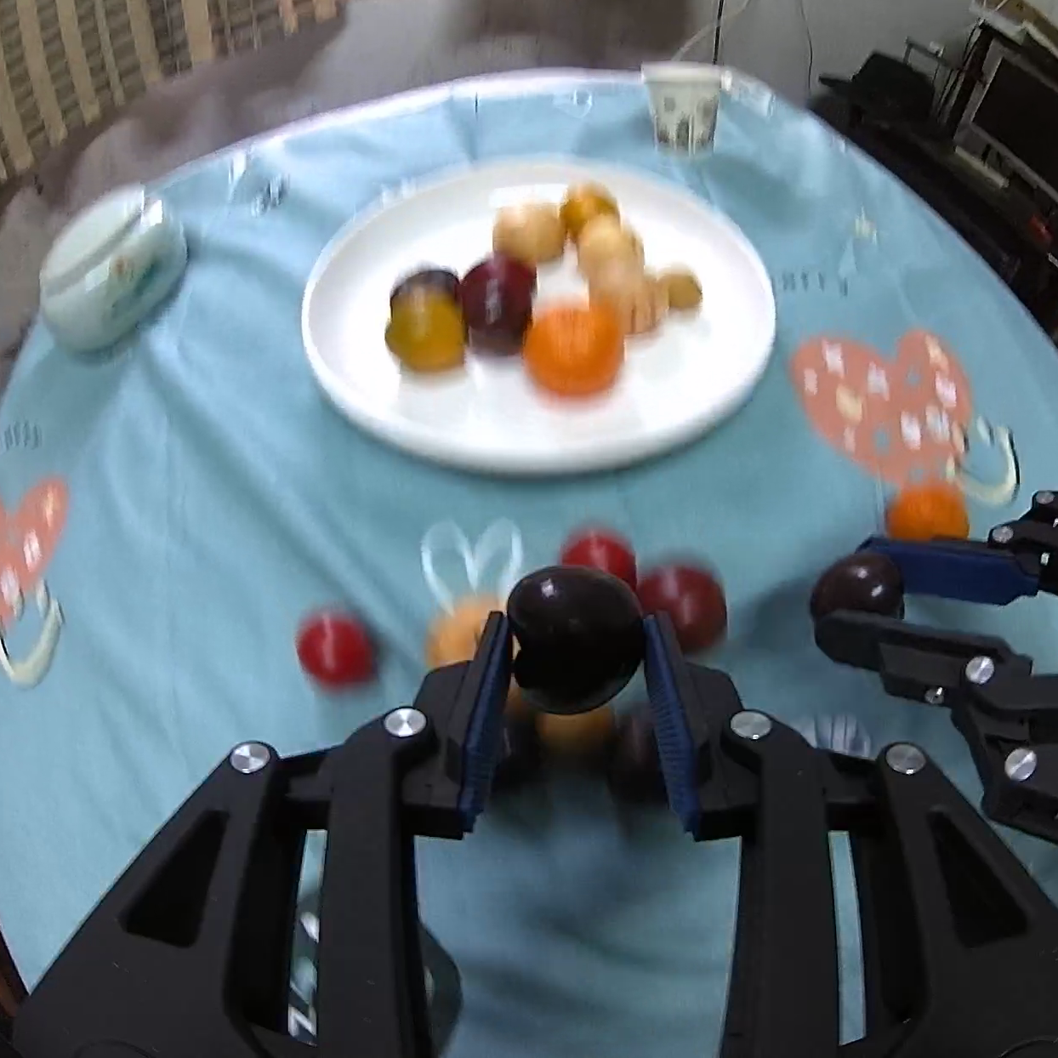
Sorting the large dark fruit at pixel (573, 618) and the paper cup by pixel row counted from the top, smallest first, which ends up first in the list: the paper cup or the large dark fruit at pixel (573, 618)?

the paper cup

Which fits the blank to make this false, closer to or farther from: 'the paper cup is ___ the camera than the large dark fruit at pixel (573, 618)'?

closer to

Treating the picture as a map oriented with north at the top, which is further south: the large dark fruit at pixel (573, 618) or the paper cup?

the large dark fruit

